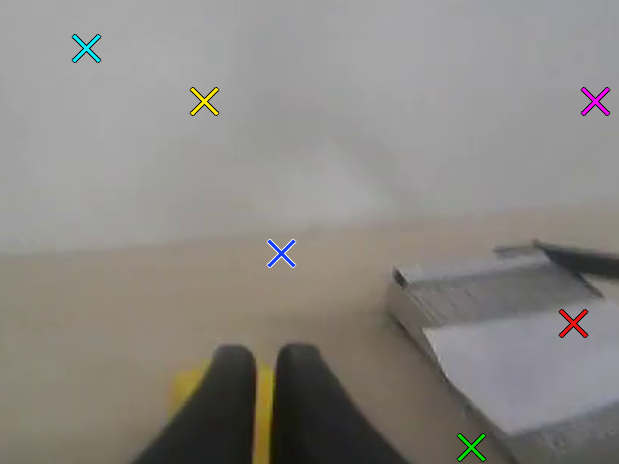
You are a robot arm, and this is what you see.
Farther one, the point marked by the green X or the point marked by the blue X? The point marked by the blue X
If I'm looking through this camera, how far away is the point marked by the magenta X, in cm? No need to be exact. 82 centimeters
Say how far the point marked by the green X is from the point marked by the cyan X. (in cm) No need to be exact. 44 centimeters
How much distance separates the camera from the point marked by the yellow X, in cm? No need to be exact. 69 centimeters
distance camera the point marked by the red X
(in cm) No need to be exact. 63 centimeters
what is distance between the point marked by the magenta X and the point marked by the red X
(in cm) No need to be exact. 30 centimeters
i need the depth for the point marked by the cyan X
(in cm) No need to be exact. 63 centimeters
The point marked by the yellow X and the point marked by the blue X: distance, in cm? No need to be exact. 17 centimeters
